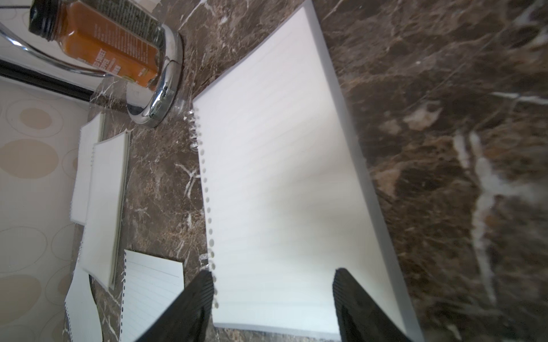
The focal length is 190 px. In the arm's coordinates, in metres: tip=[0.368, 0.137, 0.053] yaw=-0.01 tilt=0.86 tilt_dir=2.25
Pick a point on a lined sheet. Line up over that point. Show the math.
Lined sheet: at (290, 227)
Spot straight below the gripper: (310, 260)
Gap right in the picture ~ -0.015 m
Gap up in the picture ~ 0.019 m
Picture right, in the arm's axes = (cos(yaw), sin(yaw)) = (cos(-0.01), sin(-0.01)) = (1.000, -0.010)
Picture up, in the arm's axes = (-sin(yaw), cos(yaw)) = (0.010, 1.000)
Move = gap right * picture right + gap up * picture up = -0.015 * (1.000, -0.010) + 0.019 * (0.010, 1.000) = (-0.015, 0.019) m
Target = tip + move = (0.368, 0.137) + (-0.015, 0.019) = (0.353, 0.156) m
Distance to move = sqrt((-0.015)**2 + 0.019**2) = 0.024 m
Lined up before the move (within 0.02 m)? 0.024 >= 0.02, so no
